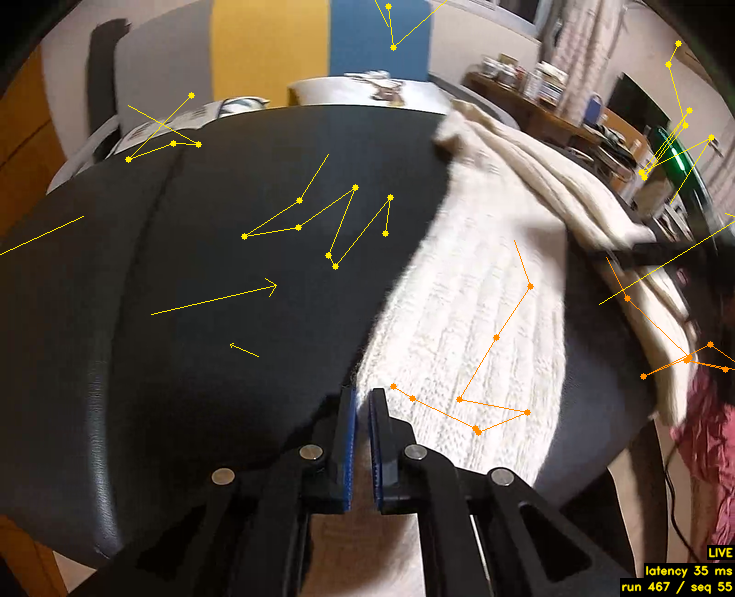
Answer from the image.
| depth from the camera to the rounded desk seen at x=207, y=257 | 18.1 cm |
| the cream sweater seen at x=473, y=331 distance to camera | 15.7 cm |
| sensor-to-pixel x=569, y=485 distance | 12.3 cm |
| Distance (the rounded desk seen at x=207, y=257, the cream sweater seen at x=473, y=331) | 18.6 cm |
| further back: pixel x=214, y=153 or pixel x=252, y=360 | pixel x=214, y=153 |
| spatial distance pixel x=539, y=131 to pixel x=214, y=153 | 124.5 cm |
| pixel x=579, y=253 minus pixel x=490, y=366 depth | 6.9 cm |
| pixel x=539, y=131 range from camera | 82.7 cm |
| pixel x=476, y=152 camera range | 27.3 cm |
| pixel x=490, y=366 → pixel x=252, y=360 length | 13.2 cm |
